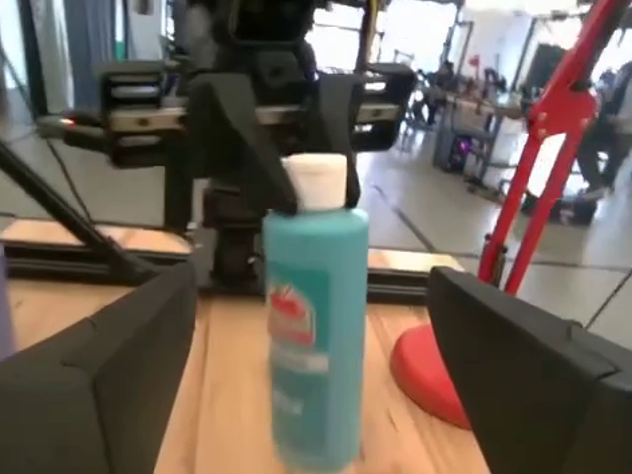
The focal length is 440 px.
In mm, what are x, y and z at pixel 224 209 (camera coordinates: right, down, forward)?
(-114, -34, 528)

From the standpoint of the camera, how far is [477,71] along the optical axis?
495.1 cm

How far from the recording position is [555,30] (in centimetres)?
459.9

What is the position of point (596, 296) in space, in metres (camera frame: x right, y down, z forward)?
(1.678, 0.359, 2.745)

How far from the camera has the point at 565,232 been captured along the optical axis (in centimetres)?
377.3

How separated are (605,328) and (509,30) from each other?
3.60 m

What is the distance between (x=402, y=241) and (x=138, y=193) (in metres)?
1.97

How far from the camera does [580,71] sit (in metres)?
0.36

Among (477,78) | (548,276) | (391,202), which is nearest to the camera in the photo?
(548,276)

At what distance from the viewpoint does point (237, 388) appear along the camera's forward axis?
1.402 ft

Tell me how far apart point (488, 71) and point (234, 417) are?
17.380 ft

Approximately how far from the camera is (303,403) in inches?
8.29

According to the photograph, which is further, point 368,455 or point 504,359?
point 368,455

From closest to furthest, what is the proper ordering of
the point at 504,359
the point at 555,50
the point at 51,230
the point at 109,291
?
the point at 504,359 < the point at 109,291 < the point at 51,230 < the point at 555,50

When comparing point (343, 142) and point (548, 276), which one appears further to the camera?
point (548, 276)

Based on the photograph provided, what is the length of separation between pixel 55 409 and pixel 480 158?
205.57 inches

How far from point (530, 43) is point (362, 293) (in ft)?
17.62

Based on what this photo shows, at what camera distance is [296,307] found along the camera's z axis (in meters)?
0.20

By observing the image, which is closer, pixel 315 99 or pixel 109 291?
pixel 315 99

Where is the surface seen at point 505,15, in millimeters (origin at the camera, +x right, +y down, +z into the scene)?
(1987, -2342, 4738)

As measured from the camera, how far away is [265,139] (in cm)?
20.7

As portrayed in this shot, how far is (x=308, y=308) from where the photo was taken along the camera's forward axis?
0.636ft

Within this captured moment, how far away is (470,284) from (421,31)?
5.50m
